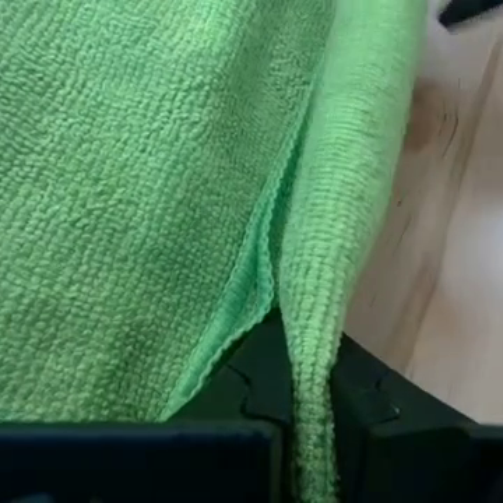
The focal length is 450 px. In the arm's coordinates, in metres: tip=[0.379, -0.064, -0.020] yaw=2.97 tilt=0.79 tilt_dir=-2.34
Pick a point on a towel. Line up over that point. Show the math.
Towel: at (316, 343)
Where the gripper would land: (288, 336)
Gap right in the picture ≈ -0.012 m (measured parallel to the ground, though from here the point appears right of the landing spot)
Gap up in the picture ≈ -0.004 m
Picture right, in the arm's axes = (cos(yaw), sin(yaw)) = (cos(2.97), sin(2.97)) = (-0.985, 0.171)
Picture up, in the arm's axes = (-sin(yaw), cos(yaw)) = (-0.171, -0.985)
Move = gap right × picture right + gap up × picture up = -0.012 × (-0.985, 0.171) + (-0.004) × (-0.171, -0.985) = (0.013, 0.002) m
Target = tip + move = (0.379, -0.064) + (0.013, 0.002) = (0.392, -0.062) m
Length of the move = √(0.013² + 0.002²) = 0.013 m
Lined up before the move (within 0.02 m)? 0.013 < 0.02, so yes
